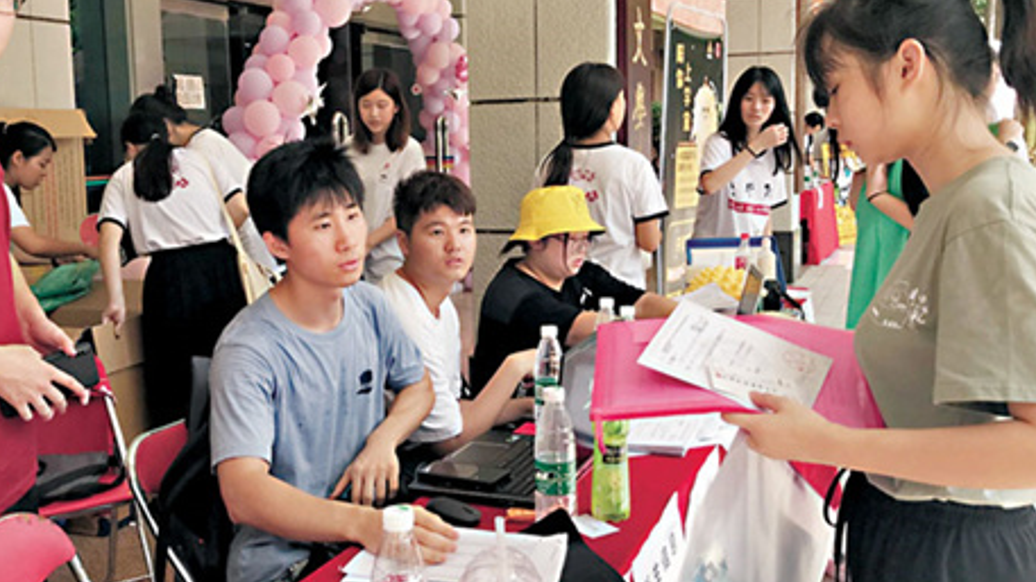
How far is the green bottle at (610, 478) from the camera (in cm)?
157.7
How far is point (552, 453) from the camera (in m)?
1.59
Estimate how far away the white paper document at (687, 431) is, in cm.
202.0
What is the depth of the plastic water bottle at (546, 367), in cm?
196.1
